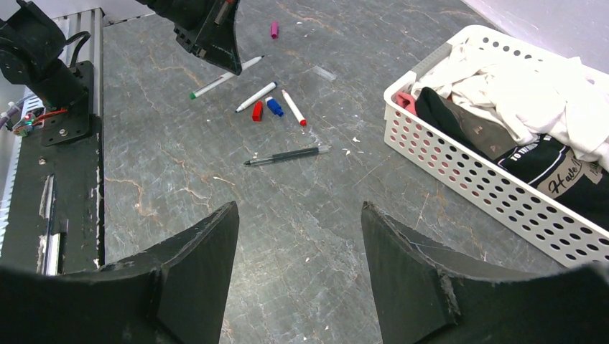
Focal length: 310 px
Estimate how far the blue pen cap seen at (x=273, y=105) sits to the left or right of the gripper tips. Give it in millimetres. Left: 43 millimetres
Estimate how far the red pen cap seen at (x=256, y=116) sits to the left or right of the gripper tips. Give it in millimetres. Left: 67 millimetres
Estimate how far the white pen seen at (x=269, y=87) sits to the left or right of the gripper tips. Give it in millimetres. Left: 52 millimetres
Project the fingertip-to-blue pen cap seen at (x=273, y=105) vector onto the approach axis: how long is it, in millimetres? 296 millimetres
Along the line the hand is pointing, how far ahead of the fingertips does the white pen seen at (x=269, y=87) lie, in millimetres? 341 millimetres
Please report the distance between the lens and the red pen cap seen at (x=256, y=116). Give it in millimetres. 463 millimetres
